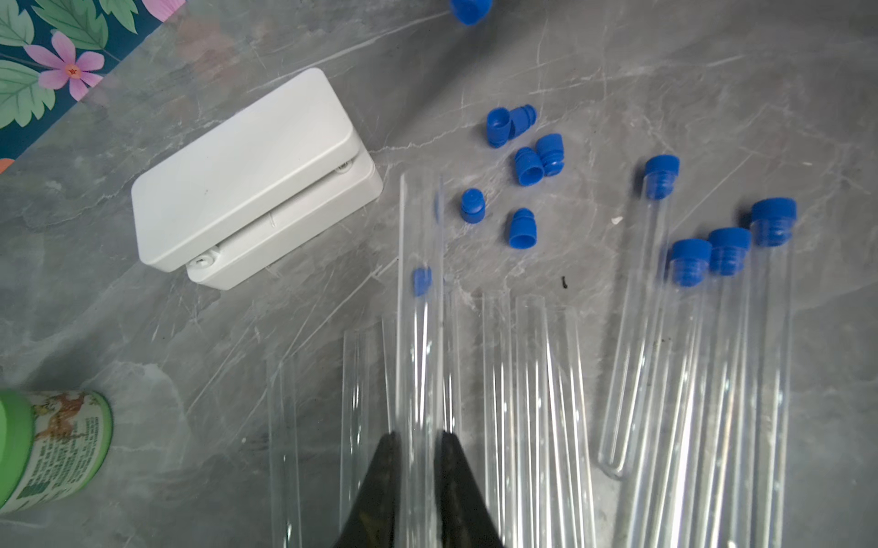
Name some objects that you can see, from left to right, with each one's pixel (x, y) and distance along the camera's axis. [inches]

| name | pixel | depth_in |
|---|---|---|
| blue plastic cap | [473, 202] | 7.3 |
| blue plastic cap | [498, 122] | 7.7 |
| blue plastic cap | [522, 231] | 6.9 |
| blue plastic cap | [522, 118] | 7.7 |
| blue plastic cap | [529, 166] | 7.3 |
| blue plastic cap | [549, 148] | 7.4 |
| blue plastic cap | [661, 172] | 6.7 |
| blue plastic cap | [690, 258] | 6.1 |
| blue plastic cap | [730, 245] | 6.0 |
| blue plastic cap | [773, 219] | 6.0 |

